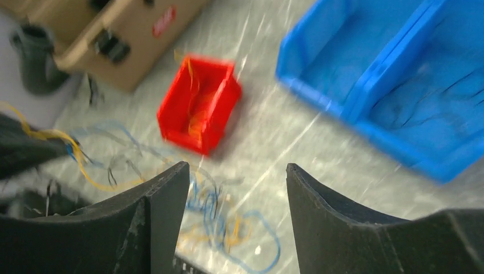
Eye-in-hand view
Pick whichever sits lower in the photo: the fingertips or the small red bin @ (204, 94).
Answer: the fingertips
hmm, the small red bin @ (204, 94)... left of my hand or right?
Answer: left
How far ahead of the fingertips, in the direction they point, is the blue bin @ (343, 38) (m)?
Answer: 0.384 metres
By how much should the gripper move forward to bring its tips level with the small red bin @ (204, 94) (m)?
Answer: 0.352 metres
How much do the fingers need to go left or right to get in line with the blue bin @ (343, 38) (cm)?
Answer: 19.8 centimetres to the right
